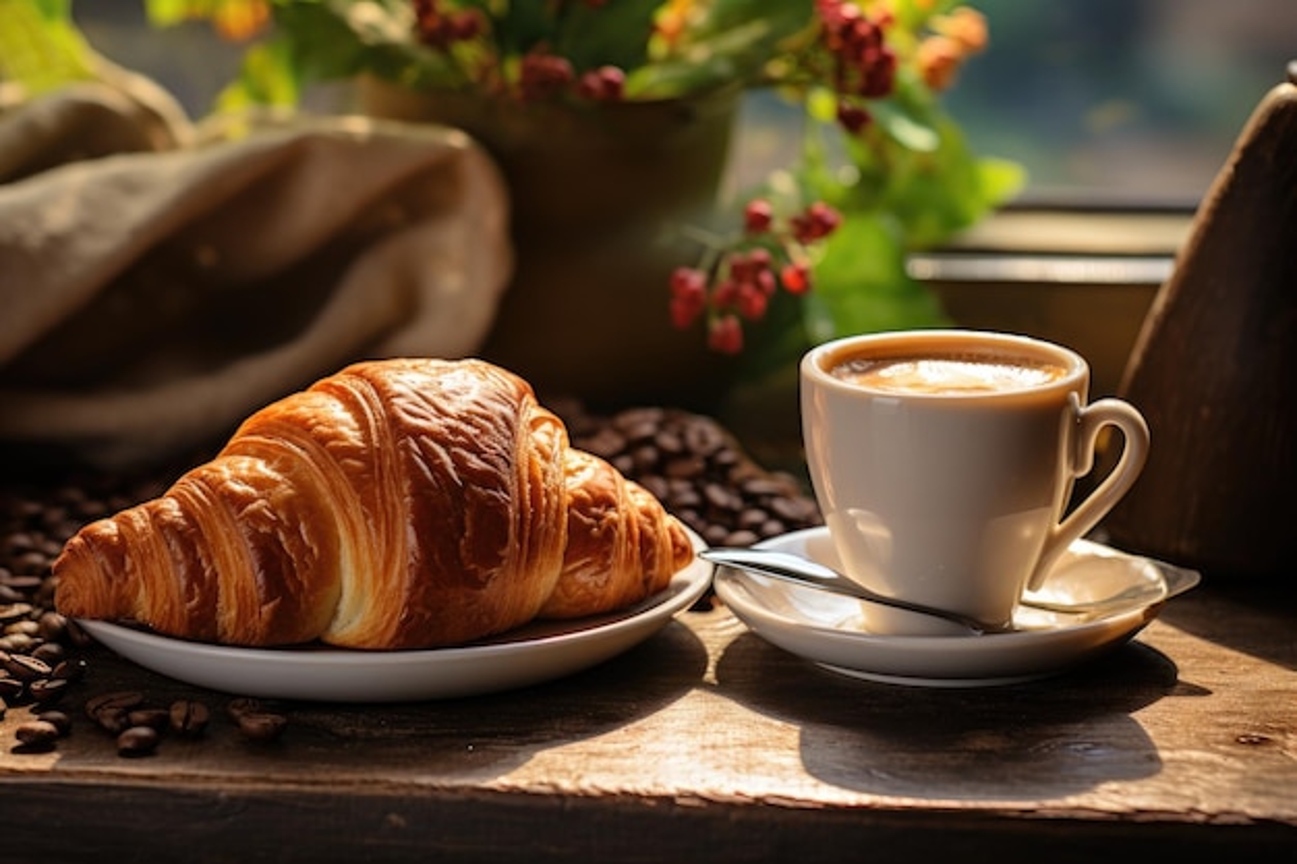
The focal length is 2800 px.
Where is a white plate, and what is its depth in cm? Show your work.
Pixel: (409, 670)
Opposite edges: (98, 639), (701, 595)
Span in the image = √((701 − 98)² + (639 − 595)²) = 605 px
Actual span ≈ 15.7 cm
Depth = focal length × actual span / span in the image = 2800 × 15.7 / 605 = 72.7 cm
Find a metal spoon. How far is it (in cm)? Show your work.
Pixel: (852, 589)
Opposite edges: (699, 556), (1192, 585)
Span in the image = √((1192 − 699)² + (585 − 556)²) = 494 px
Actual span ≈ 13.6 cm
Depth = focal length × actual span / span in the image = 2800 × 13.6 / 494 = 77.1 cm
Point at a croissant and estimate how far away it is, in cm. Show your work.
Pixel: (378, 521)
Opposite edges: (54, 564), (651, 496)
Span in the image = √((651 − 54)² + (564 − 496)²) = 601 px
Actual span ≈ 15.8 cm
Depth = focal length × actual span / span in the image = 2800 × 15.8 / 601 = 73.6 cm
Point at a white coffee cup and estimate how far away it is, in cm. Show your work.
Pixel: (958, 467)
Opposite edges: (809, 463), (1140, 467)
Span in the image = √((1140 − 809)² + (467 − 463)²) = 331 px
Actual span ≈ 8.8 cm
Depth = focal length × actual span / span in the image = 2800 × 8.8 / 331 = 74.4 cm
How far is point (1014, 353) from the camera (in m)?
0.77
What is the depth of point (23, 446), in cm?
95.9
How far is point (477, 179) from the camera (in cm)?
97.8
